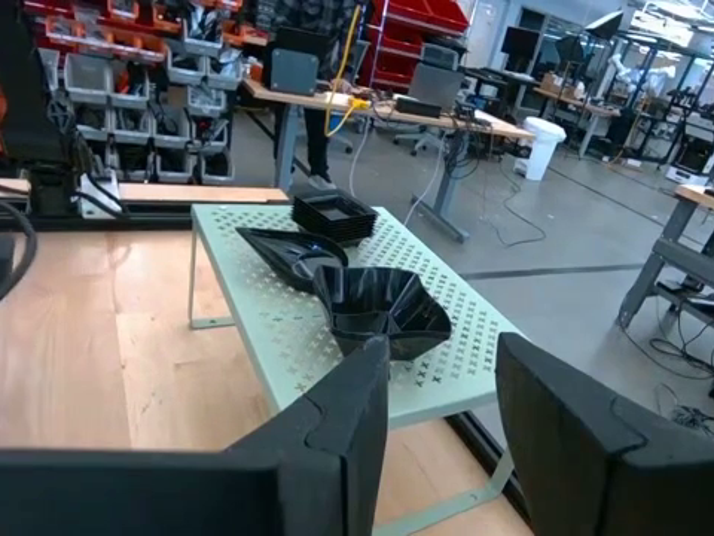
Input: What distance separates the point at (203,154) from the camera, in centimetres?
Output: ~235.2 cm.
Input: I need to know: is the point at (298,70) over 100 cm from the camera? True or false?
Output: True.
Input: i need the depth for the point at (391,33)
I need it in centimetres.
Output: ~476.7 cm.
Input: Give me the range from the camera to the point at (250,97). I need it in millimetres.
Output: ~2458 mm.
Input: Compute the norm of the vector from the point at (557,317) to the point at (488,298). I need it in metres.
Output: ~0.387 m.
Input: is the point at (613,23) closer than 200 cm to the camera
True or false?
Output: False.
